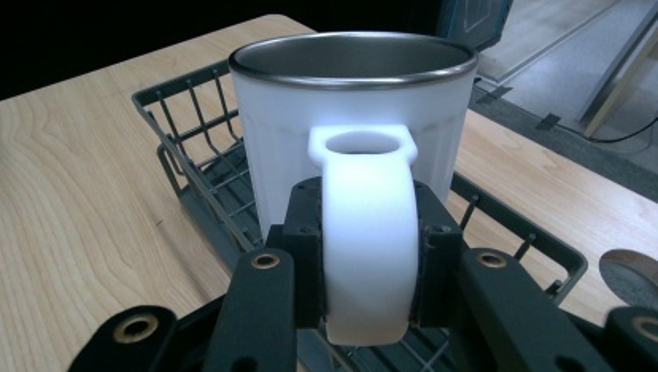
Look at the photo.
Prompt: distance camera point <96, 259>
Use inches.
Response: ~9.8 in

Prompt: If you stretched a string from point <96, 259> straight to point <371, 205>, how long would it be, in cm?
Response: ~25.2 cm

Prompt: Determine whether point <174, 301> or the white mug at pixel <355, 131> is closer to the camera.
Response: the white mug at pixel <355, 131>

